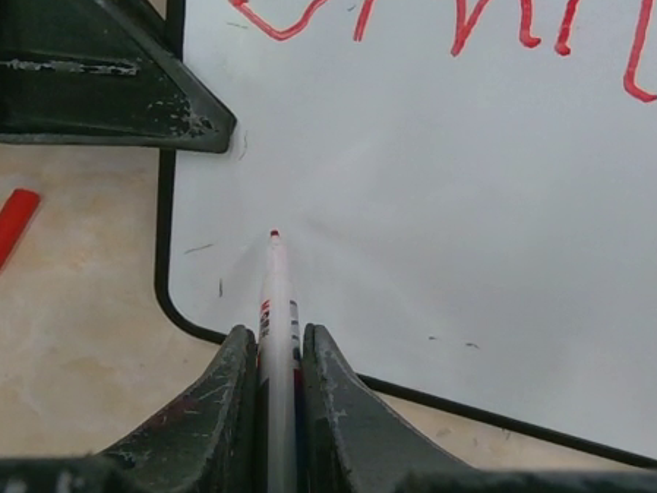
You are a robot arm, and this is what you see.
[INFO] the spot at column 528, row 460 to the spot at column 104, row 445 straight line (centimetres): 17.2
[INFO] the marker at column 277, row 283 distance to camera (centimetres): 17.1
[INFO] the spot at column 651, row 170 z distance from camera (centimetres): 18.5
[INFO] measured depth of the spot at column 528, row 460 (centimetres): 25.8
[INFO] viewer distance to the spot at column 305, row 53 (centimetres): 19.1
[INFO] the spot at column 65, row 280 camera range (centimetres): 27.7
